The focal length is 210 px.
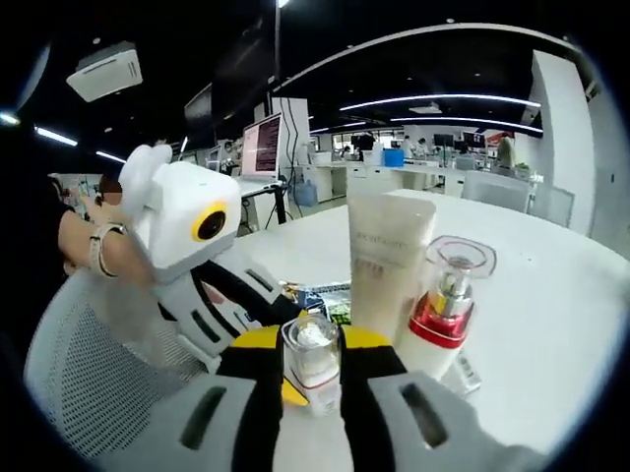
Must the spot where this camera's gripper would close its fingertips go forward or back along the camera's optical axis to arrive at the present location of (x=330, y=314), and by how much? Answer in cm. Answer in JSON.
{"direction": "forward", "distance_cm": 14.8}

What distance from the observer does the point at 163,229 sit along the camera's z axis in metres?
0.09

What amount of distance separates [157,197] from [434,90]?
525.8 centimetres

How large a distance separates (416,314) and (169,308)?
153 millimetres

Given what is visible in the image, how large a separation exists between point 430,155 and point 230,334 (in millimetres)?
5630

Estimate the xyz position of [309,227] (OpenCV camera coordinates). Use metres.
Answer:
(-0.011, -0.026, 0.627)

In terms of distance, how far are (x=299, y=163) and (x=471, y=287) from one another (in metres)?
4.19

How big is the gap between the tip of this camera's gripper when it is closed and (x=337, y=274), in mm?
250

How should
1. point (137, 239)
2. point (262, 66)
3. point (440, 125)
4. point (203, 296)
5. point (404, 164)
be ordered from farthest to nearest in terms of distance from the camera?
point (440, 125) > point (404, 164) > point (262, 66) > point (203, 296) > point (137, 239)

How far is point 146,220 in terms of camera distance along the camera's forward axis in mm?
96

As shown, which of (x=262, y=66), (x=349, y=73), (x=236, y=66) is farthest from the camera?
(x=349, y=73)

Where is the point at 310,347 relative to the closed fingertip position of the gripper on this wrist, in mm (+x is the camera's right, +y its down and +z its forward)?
(-13, 3, -30)

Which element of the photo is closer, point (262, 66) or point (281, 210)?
point (262, 66)

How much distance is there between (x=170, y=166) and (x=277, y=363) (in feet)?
0.41

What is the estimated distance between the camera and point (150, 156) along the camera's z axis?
0.09 metres

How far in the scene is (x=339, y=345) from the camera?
0.328 feet

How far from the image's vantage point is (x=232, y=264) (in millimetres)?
157

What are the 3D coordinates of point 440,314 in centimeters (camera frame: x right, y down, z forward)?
(6.7, 4.1, 9.0)

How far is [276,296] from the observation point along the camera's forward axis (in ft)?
0.53

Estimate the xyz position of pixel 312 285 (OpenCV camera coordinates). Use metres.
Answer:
(-0.001, 0.085, 0.349)

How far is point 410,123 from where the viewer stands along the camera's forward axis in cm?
483.4

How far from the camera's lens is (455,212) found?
0.65 meters

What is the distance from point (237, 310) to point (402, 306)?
265 mm

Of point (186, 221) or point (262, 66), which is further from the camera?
point (262, 66)

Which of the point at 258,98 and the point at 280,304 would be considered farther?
the point at 258,98

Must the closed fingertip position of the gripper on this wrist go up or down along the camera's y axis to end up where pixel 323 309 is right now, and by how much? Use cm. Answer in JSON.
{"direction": "down", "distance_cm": 5.1}

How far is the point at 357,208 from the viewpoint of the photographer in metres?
0.13
